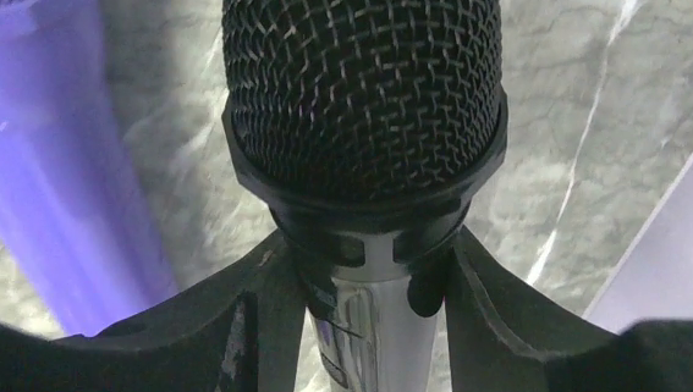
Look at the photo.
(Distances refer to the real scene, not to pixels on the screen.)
Input: Distance, the point at 489,105 to the point at 412,169?
Output: 0.017 meters.
Input: Distance of the black microphone at 362,56 from the lens? Not visible? Then just say skip.
Output: 0.073 meters.
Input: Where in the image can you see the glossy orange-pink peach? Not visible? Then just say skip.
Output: skip
Input: What depth would a depth sensor at the camera report for the point at 67,233?
Output: 0.136 meters.
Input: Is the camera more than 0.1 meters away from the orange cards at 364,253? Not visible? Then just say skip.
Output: skip
